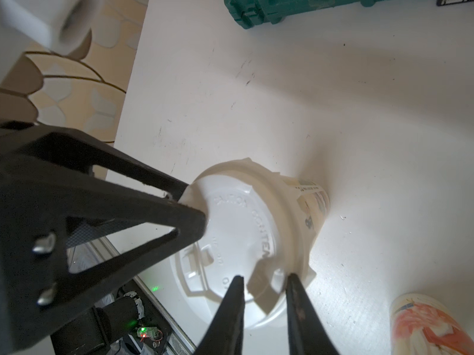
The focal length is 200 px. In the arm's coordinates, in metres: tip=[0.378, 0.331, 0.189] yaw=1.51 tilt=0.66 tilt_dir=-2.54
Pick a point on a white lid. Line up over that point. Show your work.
White lid: pixel (249, 244)
Where the gripper would land: (269, 280)
Gap right in the picture ~ -0.012 m
Gap up in the picture ~ 0.015 m
Picture right, in the arm's axes = (cos(yaw), sin(yaw)) = (cos(1.51), sin(1.51)) = (0.061, 0.998)
Picture up, in the arm's axes = (-sin(yaw), cos(yaw)) = (-0.998, 0.061)
Move = gap right * picture right + gap up * picture up = -0.012 * (0.061, 0.998) + 0.015 * (-0.998, 0.061) = (-0.016, -0.011) m
Goal = tip + move = (0.378, 0.331) + (-0.016, -0.011) = (0.362, 0.320) m
Length of the move = sqrt((-0.016)**2 + (-0.011)**2) = 0.019 m
Lined up before moving (within 0.02 m)? 0.019 < 0.02, so yes
